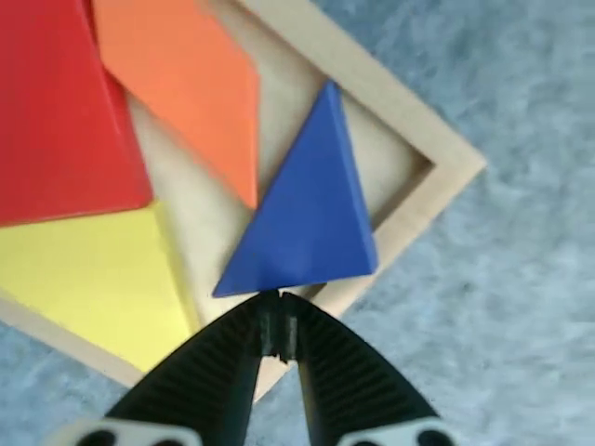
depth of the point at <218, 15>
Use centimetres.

10

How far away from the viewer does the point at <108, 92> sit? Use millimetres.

98

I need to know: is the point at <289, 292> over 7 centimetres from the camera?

yes

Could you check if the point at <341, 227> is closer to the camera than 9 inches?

yes

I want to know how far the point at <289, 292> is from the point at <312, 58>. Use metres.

0.07

